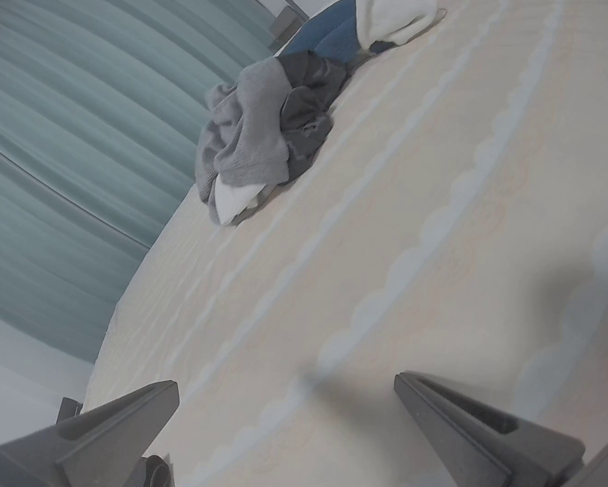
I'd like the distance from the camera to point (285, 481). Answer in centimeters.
8.6cm
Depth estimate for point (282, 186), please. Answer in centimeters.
27.9cm
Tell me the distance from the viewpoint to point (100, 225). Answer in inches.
50.6in
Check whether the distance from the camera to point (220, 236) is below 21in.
Yep
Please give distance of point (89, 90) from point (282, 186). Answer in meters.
1.601m
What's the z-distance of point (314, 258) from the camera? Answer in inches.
6.6in
